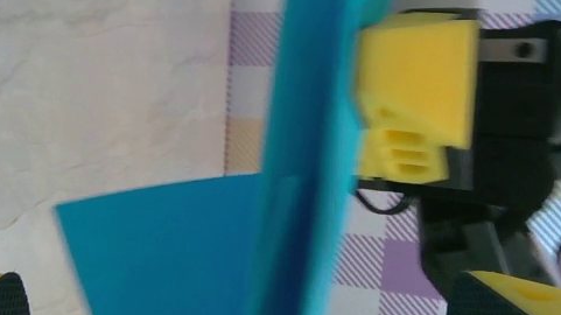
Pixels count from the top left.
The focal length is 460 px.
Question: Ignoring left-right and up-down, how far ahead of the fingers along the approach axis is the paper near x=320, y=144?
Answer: Roughly 1.7 cm ahead of the tips.

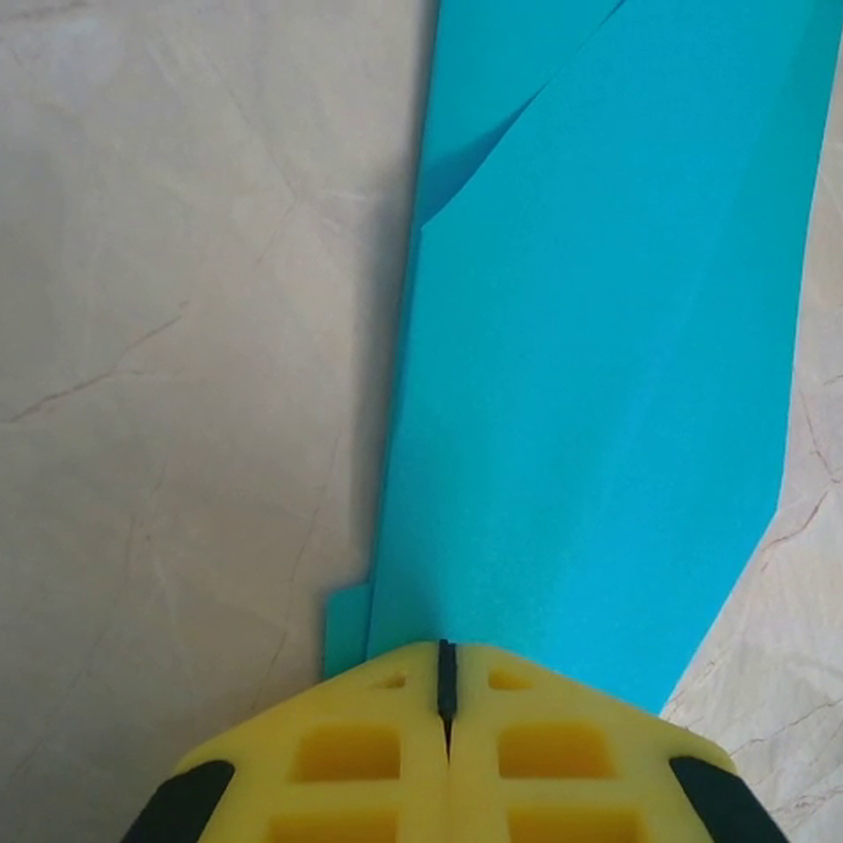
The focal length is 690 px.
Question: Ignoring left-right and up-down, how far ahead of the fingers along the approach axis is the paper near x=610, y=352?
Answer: Roughly 2.8 cm ahead of the tips.

